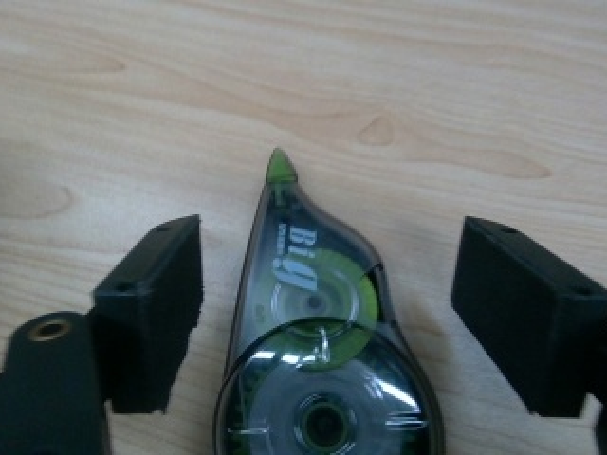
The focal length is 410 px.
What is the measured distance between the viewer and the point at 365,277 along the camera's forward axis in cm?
10.5

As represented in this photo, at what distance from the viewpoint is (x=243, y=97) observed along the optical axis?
0.515 feet

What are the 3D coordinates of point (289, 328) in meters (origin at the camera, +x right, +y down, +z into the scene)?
(-0.003, 0.024, 0.098)

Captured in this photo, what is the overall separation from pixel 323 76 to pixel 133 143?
0.077 metres

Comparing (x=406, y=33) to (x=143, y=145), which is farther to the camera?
(x=406, y=33)

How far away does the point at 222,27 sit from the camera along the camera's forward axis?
178 mm

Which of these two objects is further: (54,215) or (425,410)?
(54,215)

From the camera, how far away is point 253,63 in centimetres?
16.7

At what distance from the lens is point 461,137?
149 millimetres

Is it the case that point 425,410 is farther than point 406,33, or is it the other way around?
point 406,33

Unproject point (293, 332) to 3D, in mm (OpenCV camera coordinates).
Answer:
(-3, 25, 97)

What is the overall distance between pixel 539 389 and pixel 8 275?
13.7 centimetres

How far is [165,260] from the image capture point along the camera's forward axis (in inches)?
2.95

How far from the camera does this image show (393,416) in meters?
0.089

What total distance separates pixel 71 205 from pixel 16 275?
0.087ft

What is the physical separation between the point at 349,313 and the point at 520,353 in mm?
37

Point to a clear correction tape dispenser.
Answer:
(313, 349)

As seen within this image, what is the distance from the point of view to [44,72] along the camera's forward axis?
162mm
